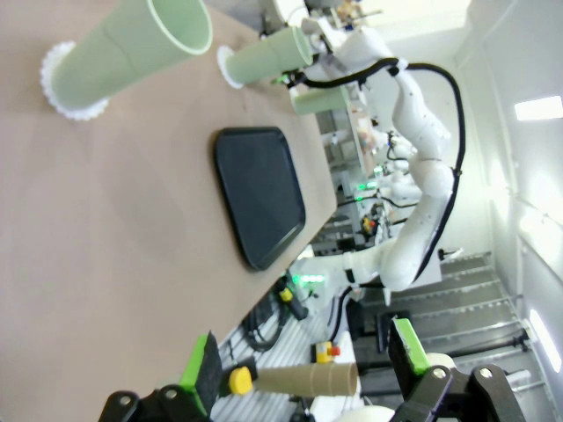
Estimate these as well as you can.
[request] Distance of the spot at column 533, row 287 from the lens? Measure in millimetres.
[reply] 3166 mm
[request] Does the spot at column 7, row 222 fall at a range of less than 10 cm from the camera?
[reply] No
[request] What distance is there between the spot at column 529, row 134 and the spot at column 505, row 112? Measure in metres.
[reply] 0.515 m
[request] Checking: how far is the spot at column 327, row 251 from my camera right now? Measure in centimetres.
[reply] 266.2 cm
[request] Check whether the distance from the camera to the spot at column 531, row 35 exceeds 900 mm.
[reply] Yes
